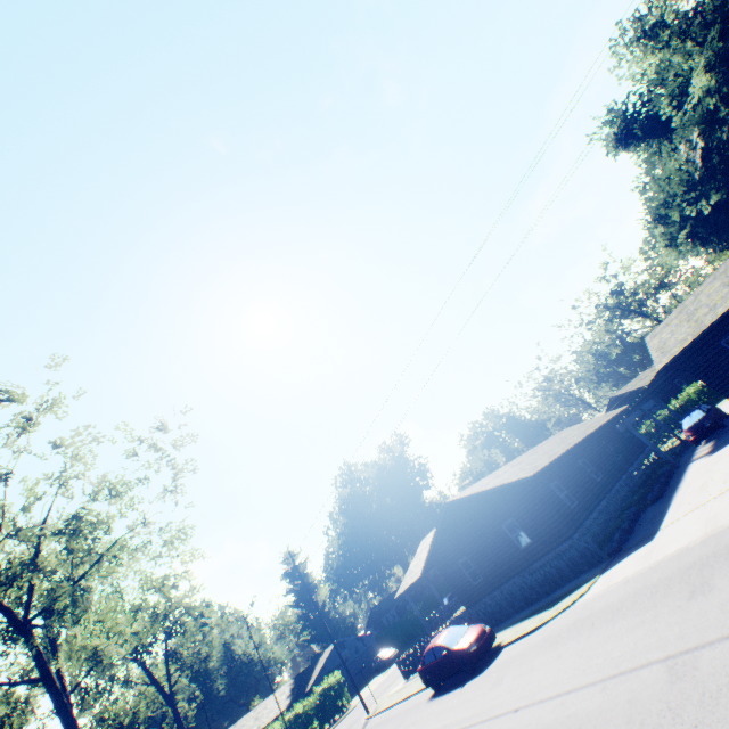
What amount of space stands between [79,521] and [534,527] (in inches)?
955

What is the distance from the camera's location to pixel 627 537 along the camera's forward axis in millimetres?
16375

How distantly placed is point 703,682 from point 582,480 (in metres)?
19.9

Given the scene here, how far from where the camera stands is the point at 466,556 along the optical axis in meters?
24.3

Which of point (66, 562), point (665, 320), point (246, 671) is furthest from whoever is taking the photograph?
point (246, 671)

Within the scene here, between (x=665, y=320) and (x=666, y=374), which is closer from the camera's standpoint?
(x=666, y=374)

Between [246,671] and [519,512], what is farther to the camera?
[246,671]

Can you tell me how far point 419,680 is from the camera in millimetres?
22000

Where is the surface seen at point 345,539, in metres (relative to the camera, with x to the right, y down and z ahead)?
(-3.88, 36.10, 75.25)

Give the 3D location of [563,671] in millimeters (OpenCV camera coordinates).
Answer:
(5359, 8277, 9828)

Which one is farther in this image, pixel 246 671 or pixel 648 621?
pixel 246 671

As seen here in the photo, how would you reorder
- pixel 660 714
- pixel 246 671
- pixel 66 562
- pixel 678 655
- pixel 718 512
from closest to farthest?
pixel 660 714, pixel 678 655, pixel 718 512, pixel 66 562, pixel 246 671

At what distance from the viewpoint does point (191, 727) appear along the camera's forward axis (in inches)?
2662

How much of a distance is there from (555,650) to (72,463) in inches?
898

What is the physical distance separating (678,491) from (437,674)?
14290mm

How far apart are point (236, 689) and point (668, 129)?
109 meters

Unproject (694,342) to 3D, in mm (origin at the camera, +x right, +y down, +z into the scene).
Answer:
(18419, -1241, 20359)

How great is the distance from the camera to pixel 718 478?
570 inches

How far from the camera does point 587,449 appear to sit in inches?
1065

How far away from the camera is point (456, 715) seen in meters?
12.8

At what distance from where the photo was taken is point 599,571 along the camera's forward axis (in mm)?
14836

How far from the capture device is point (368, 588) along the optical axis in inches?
3007

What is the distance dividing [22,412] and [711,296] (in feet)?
122
